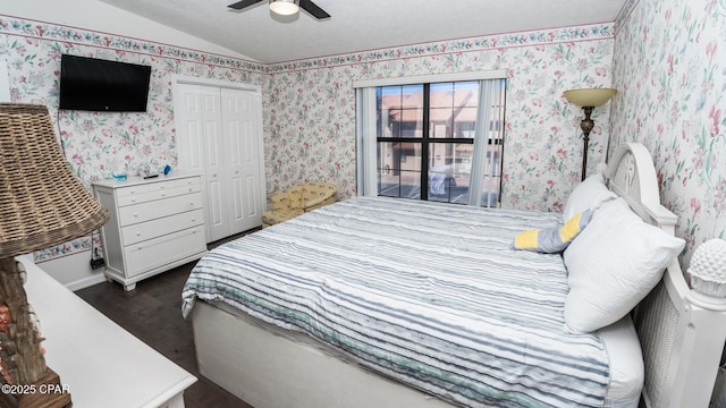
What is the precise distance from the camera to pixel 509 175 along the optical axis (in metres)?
3.71

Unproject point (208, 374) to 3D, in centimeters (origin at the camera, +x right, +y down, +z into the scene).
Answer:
(-91, 101, 212)

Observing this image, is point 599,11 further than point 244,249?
Yes

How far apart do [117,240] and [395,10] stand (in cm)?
320

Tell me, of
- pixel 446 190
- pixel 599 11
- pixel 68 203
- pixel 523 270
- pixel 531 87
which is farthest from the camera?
pixel 446 190

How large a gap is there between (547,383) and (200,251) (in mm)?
3626

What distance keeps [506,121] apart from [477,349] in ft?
9.57

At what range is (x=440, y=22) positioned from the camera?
10.9ft

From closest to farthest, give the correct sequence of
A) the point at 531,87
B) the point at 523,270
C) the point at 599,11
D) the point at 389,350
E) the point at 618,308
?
the point at 618,308 < the point at 389,350 < the point at 523,270 < the point at 599,11 < the point at 531,87

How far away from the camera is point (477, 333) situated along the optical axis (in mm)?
1287

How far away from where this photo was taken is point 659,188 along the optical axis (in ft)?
5.56

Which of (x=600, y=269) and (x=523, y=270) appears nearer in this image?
(x=600, y=269)

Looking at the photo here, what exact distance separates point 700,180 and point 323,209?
236 cm

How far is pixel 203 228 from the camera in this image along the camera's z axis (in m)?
3.93

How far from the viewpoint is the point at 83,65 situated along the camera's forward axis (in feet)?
10.2

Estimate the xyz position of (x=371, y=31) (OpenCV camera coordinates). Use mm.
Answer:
(86, -1739, 3623)

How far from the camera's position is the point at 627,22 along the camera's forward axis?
265cm

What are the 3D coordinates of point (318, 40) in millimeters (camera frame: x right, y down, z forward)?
(-495, -1812, 3982)

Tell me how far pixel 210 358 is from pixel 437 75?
3.36m

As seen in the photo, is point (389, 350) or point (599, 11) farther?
point (599, 11)

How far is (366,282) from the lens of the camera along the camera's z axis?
1.64 metres

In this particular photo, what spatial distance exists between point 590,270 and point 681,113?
0.81 metres

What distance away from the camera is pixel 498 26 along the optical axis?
3.34 meters
